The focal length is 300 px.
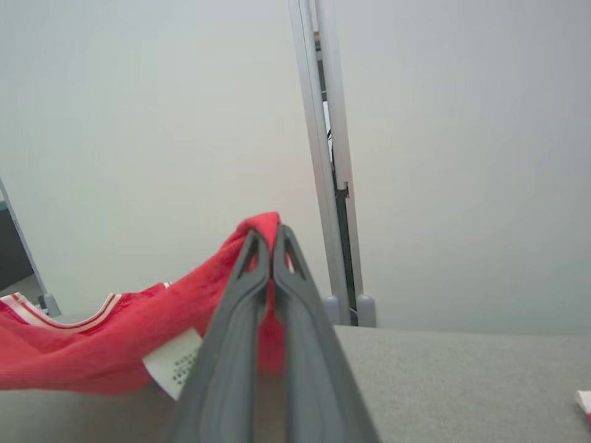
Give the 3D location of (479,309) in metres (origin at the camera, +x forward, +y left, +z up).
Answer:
(0.636, -0.377, -0.180)

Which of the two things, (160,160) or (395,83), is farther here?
(160,160)

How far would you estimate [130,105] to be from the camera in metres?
0.677

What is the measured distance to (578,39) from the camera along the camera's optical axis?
0.462m

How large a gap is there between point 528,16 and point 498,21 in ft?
0.137

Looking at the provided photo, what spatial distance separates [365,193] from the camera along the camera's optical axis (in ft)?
2.036

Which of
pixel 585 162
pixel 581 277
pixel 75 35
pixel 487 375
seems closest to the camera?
pixel 487 375

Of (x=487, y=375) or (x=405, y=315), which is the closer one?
(x=487, y=375)

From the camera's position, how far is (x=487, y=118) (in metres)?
0.527

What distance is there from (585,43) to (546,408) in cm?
53.2

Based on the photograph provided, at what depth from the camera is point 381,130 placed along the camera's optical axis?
57.5 cm

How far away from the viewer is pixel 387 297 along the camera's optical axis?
0.682 m

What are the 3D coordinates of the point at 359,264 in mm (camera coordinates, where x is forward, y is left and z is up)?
(674, -140, -93)

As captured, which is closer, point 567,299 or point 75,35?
point 567,299

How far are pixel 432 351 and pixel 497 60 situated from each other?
46.9cm

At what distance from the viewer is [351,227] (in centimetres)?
65.3

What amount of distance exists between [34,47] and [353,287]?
3.250ft

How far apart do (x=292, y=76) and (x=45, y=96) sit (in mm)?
665

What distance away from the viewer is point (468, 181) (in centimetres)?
56.6

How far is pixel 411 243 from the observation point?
62.9cm

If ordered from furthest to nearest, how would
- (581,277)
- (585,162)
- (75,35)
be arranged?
(75,35) > (581,277) > (585,162)

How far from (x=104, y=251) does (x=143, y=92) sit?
47.3cm

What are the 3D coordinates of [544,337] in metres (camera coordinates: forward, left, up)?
(0.362, -0.291, -0.136)
